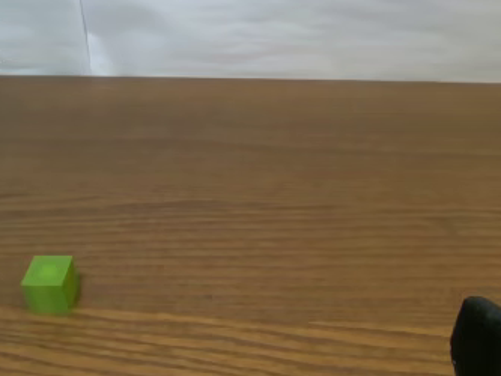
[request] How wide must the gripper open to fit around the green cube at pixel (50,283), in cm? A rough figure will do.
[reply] 3
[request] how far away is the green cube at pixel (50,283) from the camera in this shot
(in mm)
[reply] 305
